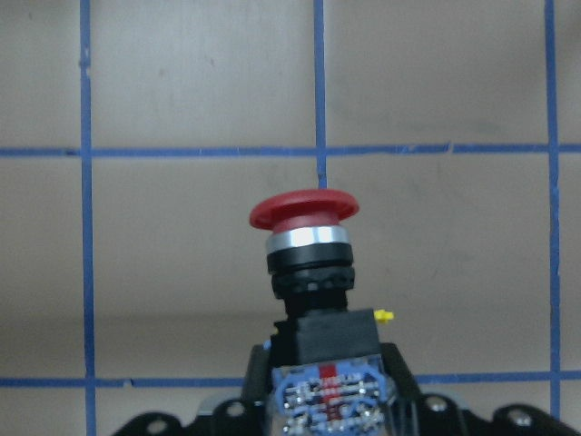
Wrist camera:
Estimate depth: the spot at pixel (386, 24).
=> 43.0 cm.
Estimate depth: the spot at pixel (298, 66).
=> 43.0 cm.
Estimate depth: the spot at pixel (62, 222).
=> 43.0 cm.
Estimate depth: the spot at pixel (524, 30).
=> 43.0 cm.
